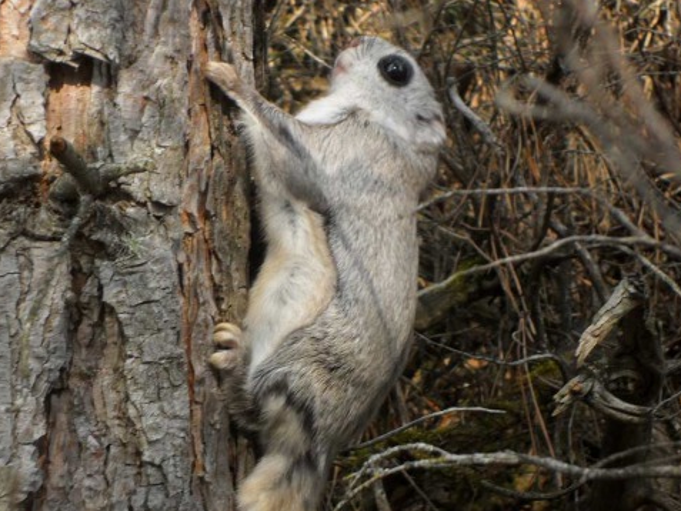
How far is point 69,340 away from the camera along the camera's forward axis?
17.0ft

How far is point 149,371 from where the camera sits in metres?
5.35

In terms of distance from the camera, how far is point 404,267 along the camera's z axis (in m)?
7.78

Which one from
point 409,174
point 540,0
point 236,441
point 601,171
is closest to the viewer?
point 540,0

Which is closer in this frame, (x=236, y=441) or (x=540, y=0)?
(x=540, y=0)

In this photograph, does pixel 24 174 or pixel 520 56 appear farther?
pixel 520 56

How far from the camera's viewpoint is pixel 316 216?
7593mm

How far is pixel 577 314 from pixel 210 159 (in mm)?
4812

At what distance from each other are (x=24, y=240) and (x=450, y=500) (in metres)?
5.05

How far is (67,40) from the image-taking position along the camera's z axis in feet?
17.6

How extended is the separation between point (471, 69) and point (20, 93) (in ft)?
19.1

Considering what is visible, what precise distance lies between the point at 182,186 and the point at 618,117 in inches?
78.4

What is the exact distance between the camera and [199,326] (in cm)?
573

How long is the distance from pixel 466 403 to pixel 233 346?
490 cm

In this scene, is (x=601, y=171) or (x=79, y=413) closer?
(x=79, y=413)

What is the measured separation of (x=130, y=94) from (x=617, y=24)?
5.61 m

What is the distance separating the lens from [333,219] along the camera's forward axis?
25.4 feet

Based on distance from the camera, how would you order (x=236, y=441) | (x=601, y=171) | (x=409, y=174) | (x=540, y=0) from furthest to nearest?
(x=601, y=171), (x=409, y=174), (x=236, y=441), (x=540, y=0)

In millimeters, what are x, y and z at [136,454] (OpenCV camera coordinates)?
(-515, 502, 5253)

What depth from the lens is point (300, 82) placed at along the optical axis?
40.8 ft

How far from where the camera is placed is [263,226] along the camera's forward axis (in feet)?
23.5

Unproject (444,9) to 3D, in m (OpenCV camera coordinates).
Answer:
(0.53, -1.26, 10.66)

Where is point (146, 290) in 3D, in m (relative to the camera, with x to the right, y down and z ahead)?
(-0.50, 0.09, 5.41)
